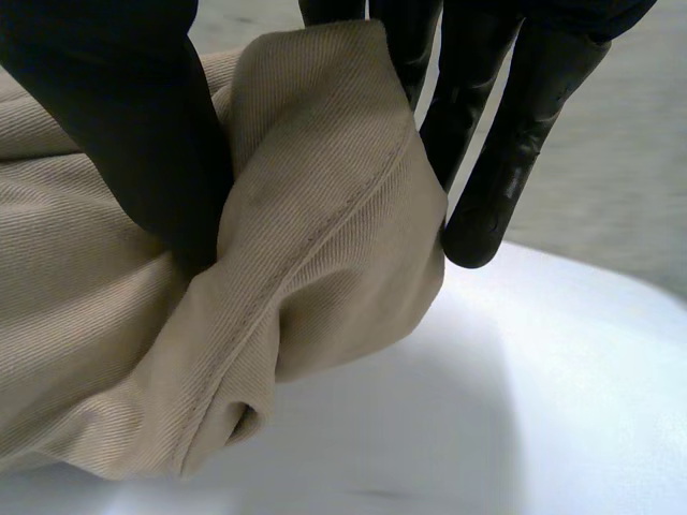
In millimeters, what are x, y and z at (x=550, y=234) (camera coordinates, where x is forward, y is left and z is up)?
(467, -233, 22)

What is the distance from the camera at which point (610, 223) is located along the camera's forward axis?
17.60 inches

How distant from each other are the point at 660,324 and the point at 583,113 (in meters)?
0.22

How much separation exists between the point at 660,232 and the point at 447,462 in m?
0.37

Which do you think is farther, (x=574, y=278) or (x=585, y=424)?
(x=574, y=278)

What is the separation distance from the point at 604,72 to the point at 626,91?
0.092 ft

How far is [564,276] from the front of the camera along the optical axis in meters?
0.40

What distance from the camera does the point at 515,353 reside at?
0.953 ft

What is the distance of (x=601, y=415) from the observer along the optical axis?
26.5 centimetres

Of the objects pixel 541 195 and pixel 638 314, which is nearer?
pixel 638 314

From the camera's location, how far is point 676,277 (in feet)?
1.46

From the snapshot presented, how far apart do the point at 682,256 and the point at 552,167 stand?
0.16 m

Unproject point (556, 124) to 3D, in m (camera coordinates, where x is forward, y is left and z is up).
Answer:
(0.432, -0.223, 0.133)

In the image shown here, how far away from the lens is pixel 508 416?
0.26 m

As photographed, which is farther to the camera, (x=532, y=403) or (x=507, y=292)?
(x=507, y=292)

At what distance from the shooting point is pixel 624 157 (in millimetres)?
425

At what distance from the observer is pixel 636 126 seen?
1.357 ft
